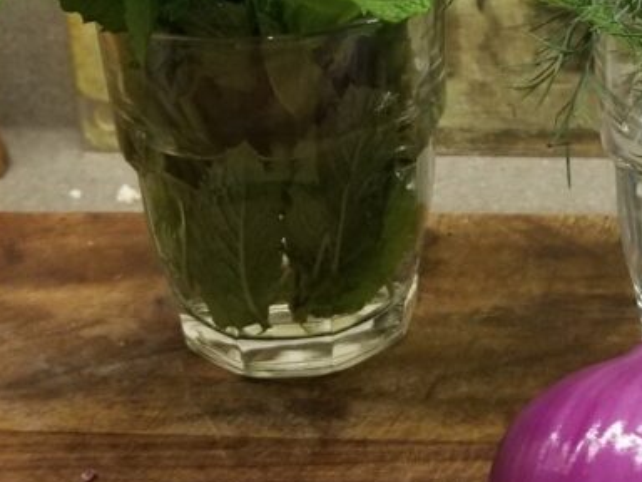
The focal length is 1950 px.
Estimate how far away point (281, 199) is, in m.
0.495
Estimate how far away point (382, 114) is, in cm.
50.3
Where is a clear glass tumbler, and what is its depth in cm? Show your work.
Position in the image: (283, 186)
Opposite edges: (263, 39), (315, 375)
Span in the image = sqrt((315 - 263)**2 + (375 - 39)**2) = 340 px
Real span ~ 8.8 cm
Depth = focal length * real span / span in the image = 1950 * 8.8 / 340 = 50.5 cm
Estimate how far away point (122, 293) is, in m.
0.580
